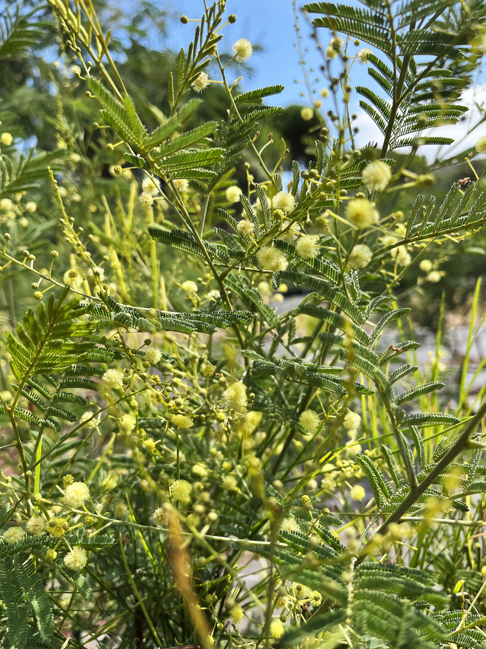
<question>How wide is the green leaflet located at 35,595, so I know how far to open the claw? Answer in millimeters. Leave out the unit.</question>
<answer>8</answer>
<question>Looking at this photo, what's the depth of the green leaflet located at 35,595? Answer in millimeters. Leave out the unit.</question>
<answer>257</answer>
